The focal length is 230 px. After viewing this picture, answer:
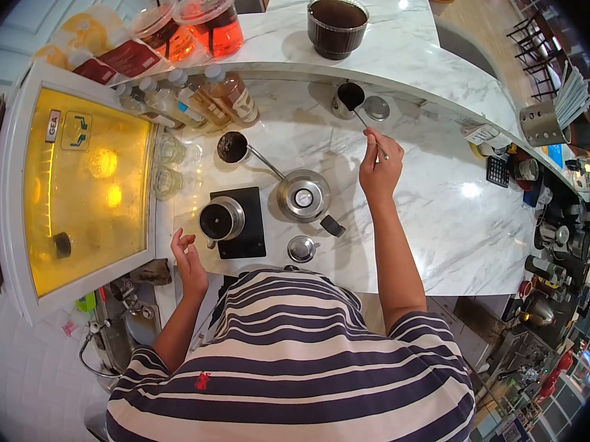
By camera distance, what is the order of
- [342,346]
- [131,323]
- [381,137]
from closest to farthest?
[342,346] → [381,137] → [131,323]

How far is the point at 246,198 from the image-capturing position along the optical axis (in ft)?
1.828

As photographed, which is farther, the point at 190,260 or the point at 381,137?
the point at 190,260

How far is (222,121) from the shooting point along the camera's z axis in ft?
1.786

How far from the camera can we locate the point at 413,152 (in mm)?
550

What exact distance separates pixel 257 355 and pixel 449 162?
687 mm

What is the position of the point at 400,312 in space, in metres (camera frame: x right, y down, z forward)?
(0.201, 0.169, 0.367)

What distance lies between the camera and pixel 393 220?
1.282 ft

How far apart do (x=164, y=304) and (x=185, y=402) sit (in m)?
0.595

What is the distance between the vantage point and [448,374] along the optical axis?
6.73 inches

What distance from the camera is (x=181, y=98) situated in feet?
1.312

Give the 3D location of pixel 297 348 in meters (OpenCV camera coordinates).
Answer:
(0.005, 0.150, 0.238)

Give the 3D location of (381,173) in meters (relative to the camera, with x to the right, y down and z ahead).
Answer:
(0.146, -0.081, 0.360)

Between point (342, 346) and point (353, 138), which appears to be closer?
point (342, 346)

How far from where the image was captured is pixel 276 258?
23.49 inches

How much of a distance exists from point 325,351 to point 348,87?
520 mm

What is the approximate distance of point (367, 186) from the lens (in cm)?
39.1

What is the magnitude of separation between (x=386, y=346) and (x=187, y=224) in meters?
0.571

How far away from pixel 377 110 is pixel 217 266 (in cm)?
63.4

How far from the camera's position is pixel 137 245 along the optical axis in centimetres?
51.1

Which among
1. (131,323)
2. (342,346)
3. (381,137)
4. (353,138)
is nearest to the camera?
(342,346)

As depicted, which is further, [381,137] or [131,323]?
[131,323]

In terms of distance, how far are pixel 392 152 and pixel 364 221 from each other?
0.250 meters
